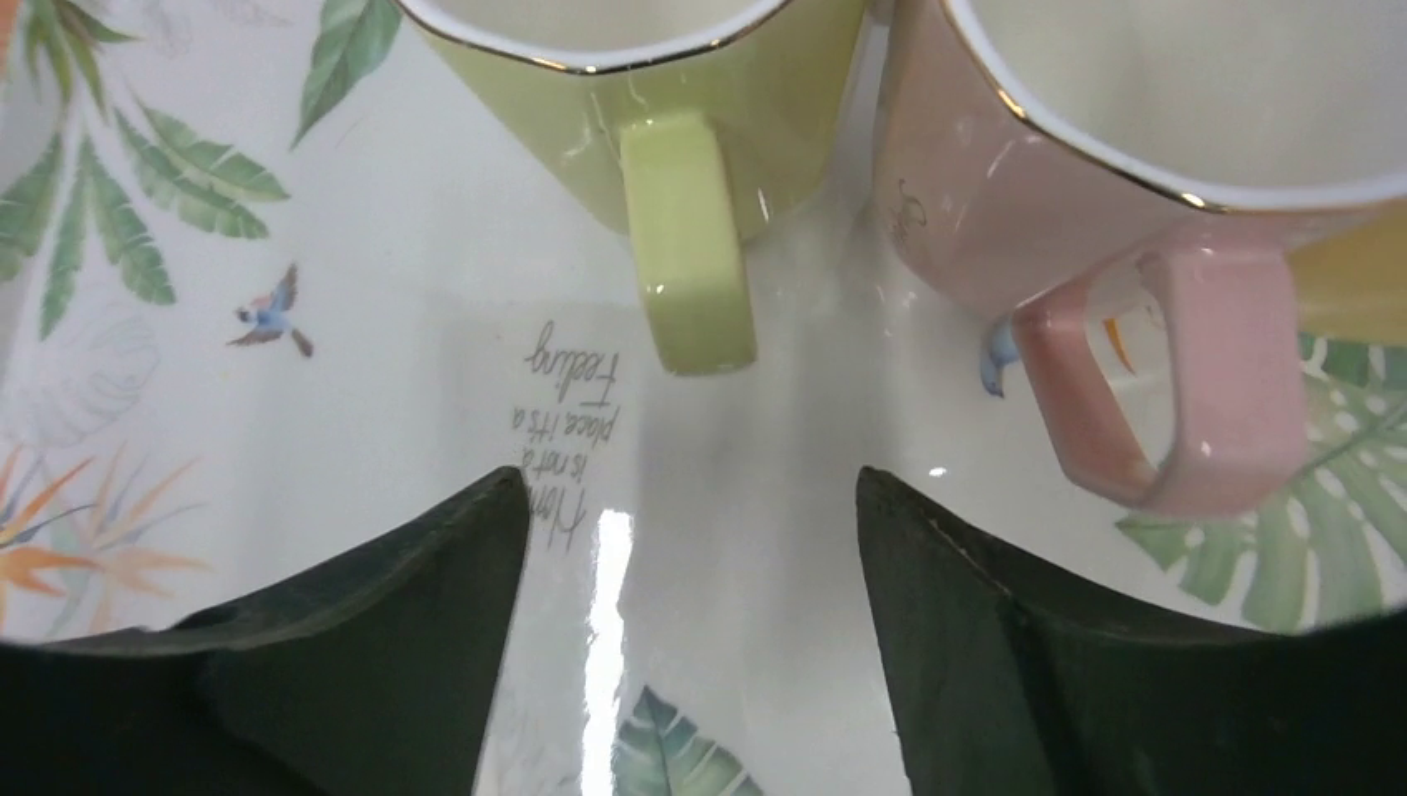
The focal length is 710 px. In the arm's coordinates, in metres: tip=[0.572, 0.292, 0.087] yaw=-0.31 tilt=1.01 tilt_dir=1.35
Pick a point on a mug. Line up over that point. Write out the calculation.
Mug: at (666, 98)
Where the gripper would land: (704, 481)
Gap right in the picture: about 0.010 m (measured parallel to the ground, though from here the point appears left of the landing spot)
Gap up in the picture: about 0.054 m
Picture right, in the arm's axes = (cos(yaw), sin(yaw)) = (cos(-0.31), sin(-0.31)) = (0.952, -0.305)
Picture up, in the arm's axes = (-sin(yaw), cos(yaw)) = (0.305, 0.952)
Move = gap right * picture right + gap up * picture up = 0.010 * (0.952, -0.305) + 0.054 * (0.305, 0.952) = (0.026, 0.048) m
Target = tip + move = (0.572, 0.292) + (0.026, 0.048) = (0.598, 0.340) m
Length of the move = sqrt(0.026^2 + 0.048^2) = 0.055 m
Lined up to begin with (within 0.02 m)? 0.055 >= 0.02, so no
